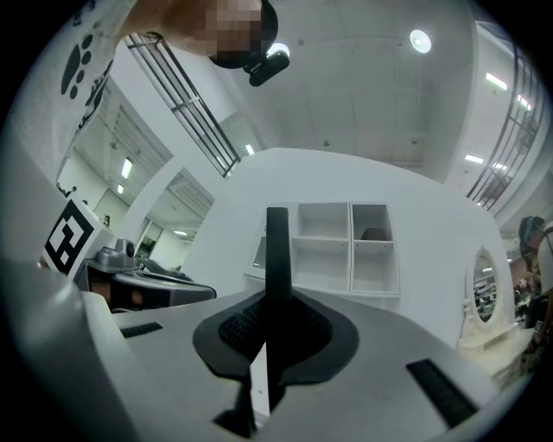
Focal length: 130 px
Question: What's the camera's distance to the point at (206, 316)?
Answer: 5.7 centimeters.

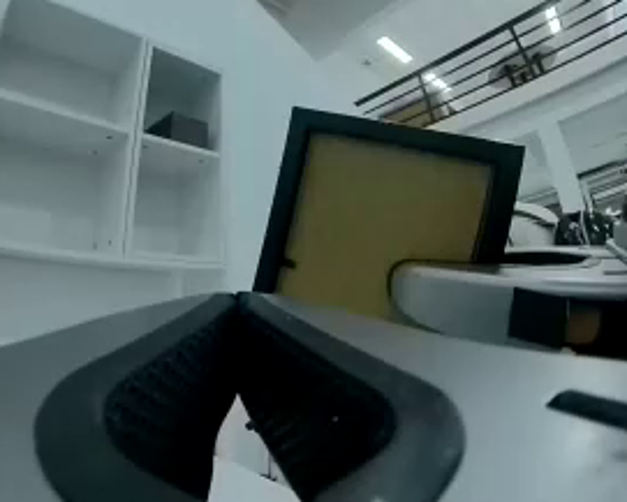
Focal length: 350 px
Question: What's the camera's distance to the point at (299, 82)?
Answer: 197.7 centimeters.

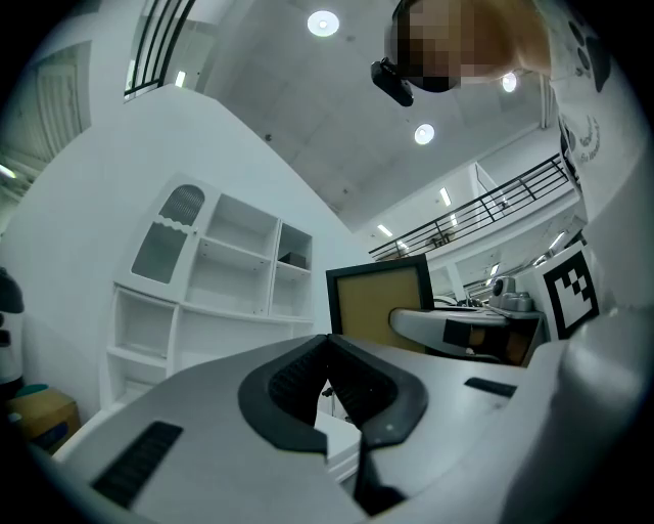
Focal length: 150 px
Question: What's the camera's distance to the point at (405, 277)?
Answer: 14.9 centimeters.

